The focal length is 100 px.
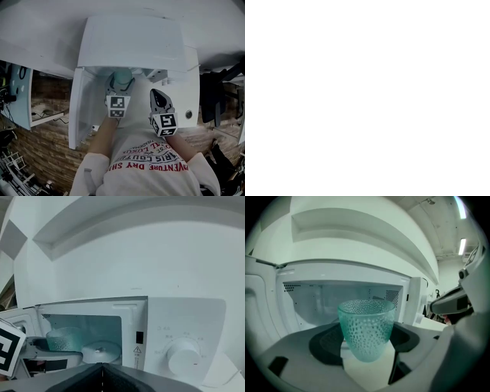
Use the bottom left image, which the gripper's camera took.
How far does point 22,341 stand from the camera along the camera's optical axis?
0.072 m

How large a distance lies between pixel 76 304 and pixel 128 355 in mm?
146

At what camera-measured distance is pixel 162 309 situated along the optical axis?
0.108 metres

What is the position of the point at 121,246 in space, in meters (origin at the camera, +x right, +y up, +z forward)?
(0.001, 0.223, 0.454)

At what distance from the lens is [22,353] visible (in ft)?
0.248

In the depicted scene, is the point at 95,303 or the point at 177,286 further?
the point at 177,286

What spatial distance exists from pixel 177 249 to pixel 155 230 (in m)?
0.122

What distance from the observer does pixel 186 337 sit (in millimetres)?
98

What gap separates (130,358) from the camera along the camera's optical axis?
0.505ft

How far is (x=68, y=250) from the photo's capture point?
1.832 feet

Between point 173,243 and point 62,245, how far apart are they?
656 mm

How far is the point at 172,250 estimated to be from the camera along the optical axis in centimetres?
38.9

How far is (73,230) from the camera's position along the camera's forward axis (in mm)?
543

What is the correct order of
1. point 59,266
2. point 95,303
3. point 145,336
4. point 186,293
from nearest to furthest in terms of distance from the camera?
point 145,336, point 95,303, point 186,293, point 59,266

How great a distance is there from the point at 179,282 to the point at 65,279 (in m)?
0.637

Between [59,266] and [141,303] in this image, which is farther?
[59,266]

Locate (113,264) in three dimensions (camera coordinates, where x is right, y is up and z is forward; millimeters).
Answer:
(-41, 141, 469)

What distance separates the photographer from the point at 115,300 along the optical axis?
0.160 metres

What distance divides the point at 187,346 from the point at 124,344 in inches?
4.04

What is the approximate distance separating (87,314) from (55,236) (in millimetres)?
708

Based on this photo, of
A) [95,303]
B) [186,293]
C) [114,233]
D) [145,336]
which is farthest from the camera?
[114,233]

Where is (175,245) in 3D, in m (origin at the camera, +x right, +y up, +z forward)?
(0.223, 0.206, 0.385)

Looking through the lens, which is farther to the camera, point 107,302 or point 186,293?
point 186,293
